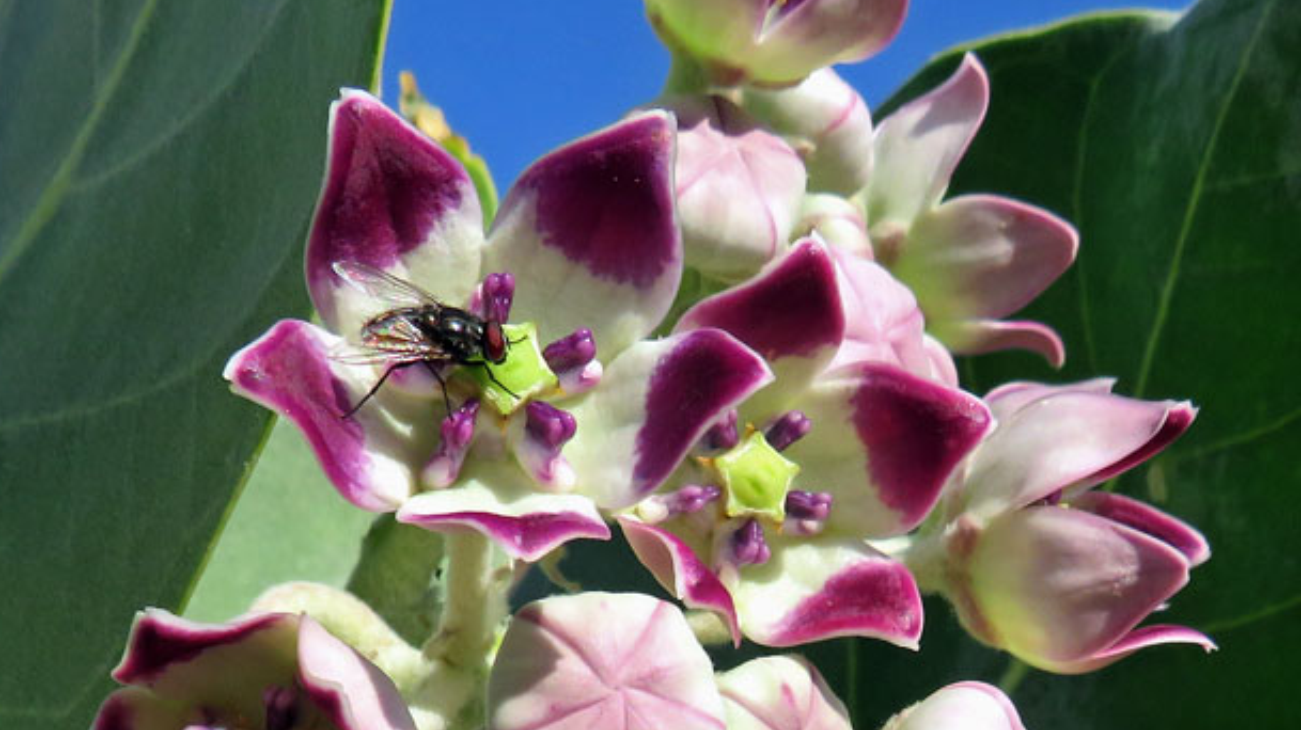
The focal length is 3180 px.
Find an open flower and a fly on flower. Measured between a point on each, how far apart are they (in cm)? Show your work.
Open flower: at (492, 334), depth ≈ 16.0 cm
Fly on flower: at (428, 329), depth ≈ 16.0 cm
Difference across the image ≈ 0.3 cm
Depth difference = 16.0 − 16.0 = 0.0 cm
Straight-line distance = √(difference across the image² + depth difference²) = √(0.3² + 0.0²) = 0.3 cm
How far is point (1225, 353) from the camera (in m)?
0.198
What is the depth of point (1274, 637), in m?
0.196
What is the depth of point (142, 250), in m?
0.170
